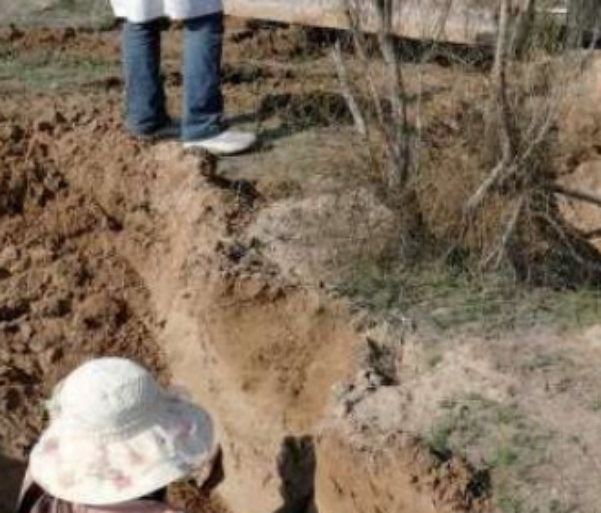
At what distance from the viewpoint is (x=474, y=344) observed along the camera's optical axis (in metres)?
4.01

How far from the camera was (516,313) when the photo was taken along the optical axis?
4217mm

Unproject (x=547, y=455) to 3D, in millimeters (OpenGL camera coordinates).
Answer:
(698, -564, -3481)

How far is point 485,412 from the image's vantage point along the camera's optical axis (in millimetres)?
3686

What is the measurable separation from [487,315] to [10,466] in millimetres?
1745

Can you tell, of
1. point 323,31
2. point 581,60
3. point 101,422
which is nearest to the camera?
point 101,422

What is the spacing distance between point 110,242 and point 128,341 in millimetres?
541

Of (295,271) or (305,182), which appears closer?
(295,271)

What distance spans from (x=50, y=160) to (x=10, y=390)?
4.29ft

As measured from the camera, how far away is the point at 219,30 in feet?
18.5

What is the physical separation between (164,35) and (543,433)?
543 centimetres

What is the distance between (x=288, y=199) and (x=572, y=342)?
1.57 metres

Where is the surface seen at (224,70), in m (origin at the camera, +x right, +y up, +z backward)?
(-0.45, 1.11, -7.44)

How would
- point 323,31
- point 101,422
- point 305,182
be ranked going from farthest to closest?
point 323,31
point 305,182
point 101,422

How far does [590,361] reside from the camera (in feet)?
12.9

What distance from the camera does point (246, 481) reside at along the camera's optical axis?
443cm

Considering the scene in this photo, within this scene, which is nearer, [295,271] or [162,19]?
[295,271]

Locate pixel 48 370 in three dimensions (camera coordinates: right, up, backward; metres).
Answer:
(-0.98, -0.44, -4.89)

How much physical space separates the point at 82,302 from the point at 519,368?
6.52 ft

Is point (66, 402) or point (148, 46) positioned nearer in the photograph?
point (66, 402)

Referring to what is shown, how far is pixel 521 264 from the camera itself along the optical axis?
14.8 feet

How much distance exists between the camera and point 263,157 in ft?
19.0

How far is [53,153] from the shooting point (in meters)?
5.63
